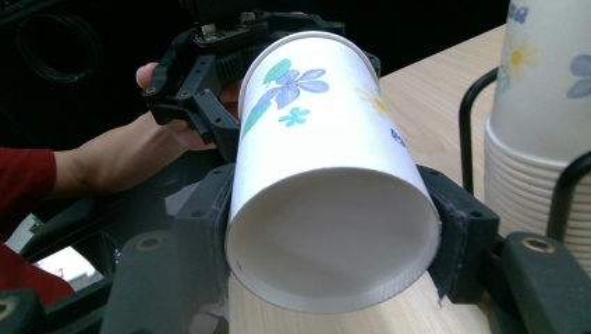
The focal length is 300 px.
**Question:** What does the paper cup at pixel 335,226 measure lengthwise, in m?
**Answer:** ~0.09 metres

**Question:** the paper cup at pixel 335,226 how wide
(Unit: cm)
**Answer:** ~4 centimetres

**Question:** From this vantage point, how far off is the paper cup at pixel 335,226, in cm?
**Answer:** ~6 centimetres

